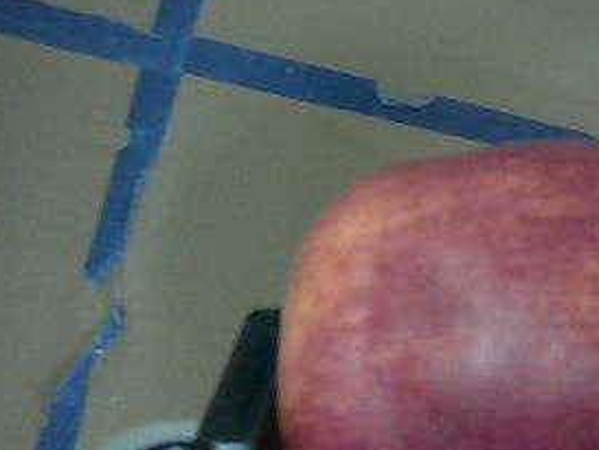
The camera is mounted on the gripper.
i need the depth for the surface at (200, 97)
Answer in a sentence.
From where the picture was taken, the surface at (200, 97) is about 0.263 meters away.
Let me know the depth of the surface at (409, 288). Answer in a sentence.
The range from the camera to the surface at (409, 288) is 0.120 meters.
Work out how far the surface at (556, 132) is from the camera's viewpoint. Answer in a sentence.
The image puts the surface at (556, 132) at a depth of 0.282 meters.
